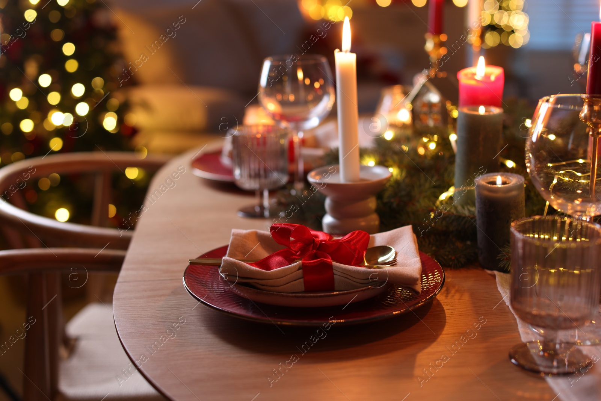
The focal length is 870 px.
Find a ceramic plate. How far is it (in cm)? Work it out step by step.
Position in the image: (286, 315)
Edge pixels: (189, 292), (430, 299)
Size in pixels = √((430 − 189)² + (299 − 292)²) = 241 px
Physical size ≈ 24.3 cm
Depth = focal length × physical size ÷ size in pixels = 870 × 24.3 ÷ 241 = 87.7 cm
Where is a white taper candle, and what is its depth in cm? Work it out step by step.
Position in the image: (347, 108)
Edge pixels: (345, 18), (350, 181)
Size in pixels = √((350 − 345)² + (181 − 18)²) = 163 px
Physical size ≈ 19.4 cm
Depth = focal length × physical size ÷ size in pixels = 870 × 19.4 ÷ 163 = 103.5 cm
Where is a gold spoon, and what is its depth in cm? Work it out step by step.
Position in the image: (368, 259)
Edge pixels: (188, 261), (395, 256)
Size in pixels = √((395 − 188)² + (261 − 256)²) = 207 px
Physical size ≈ 22.5 cm
Depth = focal length × physical size ÷ size in pixels = 870 × 22.5 ÷ 207 = 94.6 cm
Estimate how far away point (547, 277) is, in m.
0.767
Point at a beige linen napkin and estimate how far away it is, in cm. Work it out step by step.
Position in the image: (342, 272)
Edge pixels: (223, 263), (419, 265)
Size in pixels = √((419 − 223)² + (265 − 263)²) = 196 px
Physical size ≈ 19.7 cm
Depth = focal length × physical size ÷ size in pixels = 870 × 19.7 ÷ 196 = 87.4 cm
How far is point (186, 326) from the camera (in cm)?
87.8
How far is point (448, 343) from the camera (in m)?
0.840
